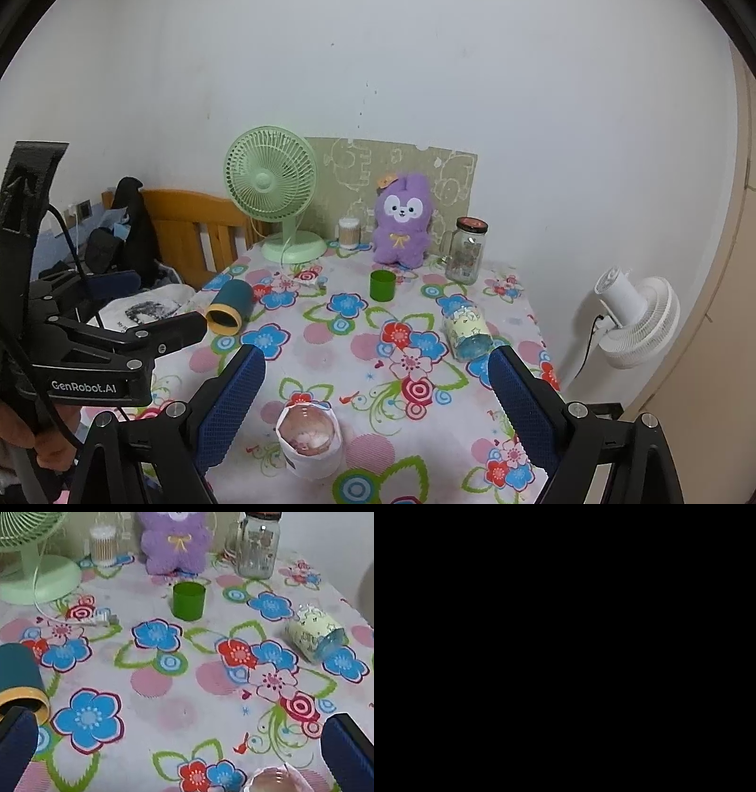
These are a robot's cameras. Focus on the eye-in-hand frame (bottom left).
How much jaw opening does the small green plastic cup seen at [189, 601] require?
5.5 cm
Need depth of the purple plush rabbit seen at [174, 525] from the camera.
62.6 cm
